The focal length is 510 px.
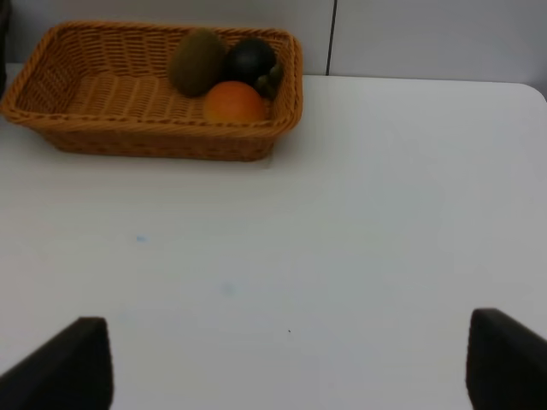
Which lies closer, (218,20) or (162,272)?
(162,272)

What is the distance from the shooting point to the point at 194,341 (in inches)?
17.64

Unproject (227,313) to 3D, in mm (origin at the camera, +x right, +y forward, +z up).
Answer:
(-40, 467, -96)

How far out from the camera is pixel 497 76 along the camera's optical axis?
2.403 feet

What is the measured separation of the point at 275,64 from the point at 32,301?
0.401 m

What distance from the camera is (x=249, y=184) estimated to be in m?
0.583

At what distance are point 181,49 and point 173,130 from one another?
0.168 meters

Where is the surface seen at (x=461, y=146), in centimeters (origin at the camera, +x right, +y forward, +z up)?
(23.1, 63.3, 7.6)

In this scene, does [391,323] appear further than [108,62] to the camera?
No

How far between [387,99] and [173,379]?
464 millimetres

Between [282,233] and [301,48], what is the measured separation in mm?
275

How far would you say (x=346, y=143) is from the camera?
63.4 cm

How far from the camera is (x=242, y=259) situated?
51.0 centimetres

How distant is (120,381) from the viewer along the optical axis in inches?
16.61

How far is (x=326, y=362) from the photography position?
436mm

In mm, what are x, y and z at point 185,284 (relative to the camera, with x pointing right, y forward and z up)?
(-82, 489, -72)

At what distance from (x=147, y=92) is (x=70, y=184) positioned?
18.6cm

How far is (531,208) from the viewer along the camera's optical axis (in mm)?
563

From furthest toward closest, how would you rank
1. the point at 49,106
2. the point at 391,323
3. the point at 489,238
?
the point at 49,106 > the point at 489,238 > the point at 391,323

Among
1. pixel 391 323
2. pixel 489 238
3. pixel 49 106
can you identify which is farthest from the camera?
pixel 49 106

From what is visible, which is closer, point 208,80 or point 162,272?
point 162,272

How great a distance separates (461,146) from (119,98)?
444mm

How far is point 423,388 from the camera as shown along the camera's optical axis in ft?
1.387
